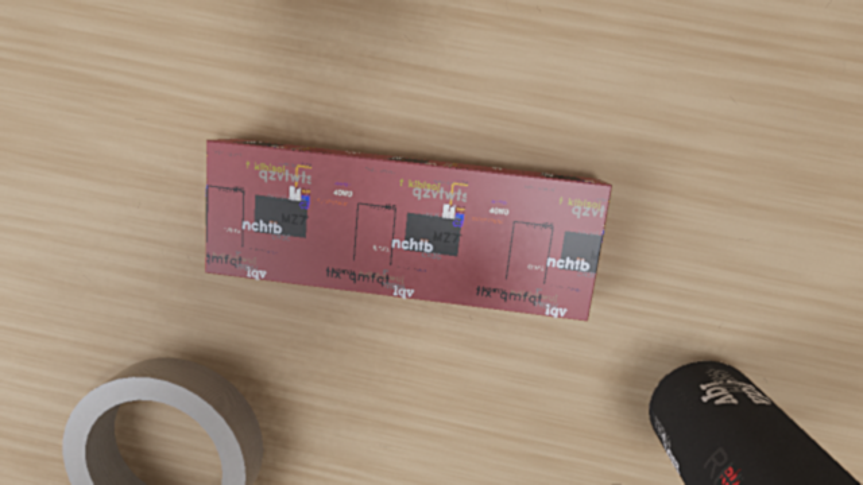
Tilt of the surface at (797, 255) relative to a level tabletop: 0 deg
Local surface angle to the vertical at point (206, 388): 0 deg
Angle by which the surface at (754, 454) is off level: 90 deg
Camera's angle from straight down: 13 deg
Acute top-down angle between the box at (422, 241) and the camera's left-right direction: 6 deg
